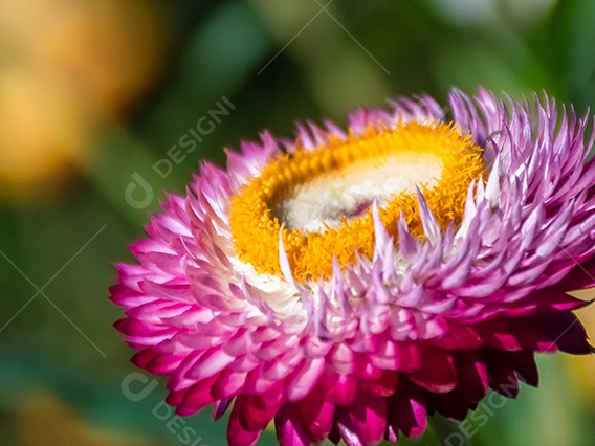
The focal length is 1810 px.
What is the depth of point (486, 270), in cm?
15.8
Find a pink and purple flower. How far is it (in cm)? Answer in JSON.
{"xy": [375, 267], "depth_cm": 15.9}
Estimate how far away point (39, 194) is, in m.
0.382
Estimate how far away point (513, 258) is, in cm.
15.8
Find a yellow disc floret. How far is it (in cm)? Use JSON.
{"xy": [349, 196], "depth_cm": 18.2}
